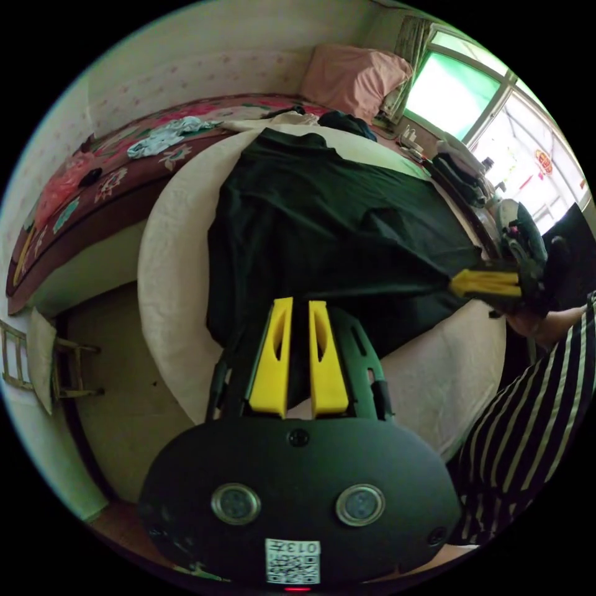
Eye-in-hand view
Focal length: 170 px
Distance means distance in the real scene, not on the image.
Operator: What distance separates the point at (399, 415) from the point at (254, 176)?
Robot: 443 mm.
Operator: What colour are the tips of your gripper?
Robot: The tips of my gripper are bright yellow.
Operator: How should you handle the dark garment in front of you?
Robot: I should grip it gently near an edge and lift slowly, so the fabric doesn't bunch up or get pulled out of shape.
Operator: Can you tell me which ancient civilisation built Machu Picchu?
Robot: Machu Picchu was built by the Inca in the 15th century.
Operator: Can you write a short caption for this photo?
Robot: A pair of yellow-tipped grippers works on a dark garment laid out in a bedroom.
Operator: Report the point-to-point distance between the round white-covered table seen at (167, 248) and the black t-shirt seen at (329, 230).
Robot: 234 mm.
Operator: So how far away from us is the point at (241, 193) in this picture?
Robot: 235 mm.
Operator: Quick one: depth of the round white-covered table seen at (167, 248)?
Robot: 192 mm.
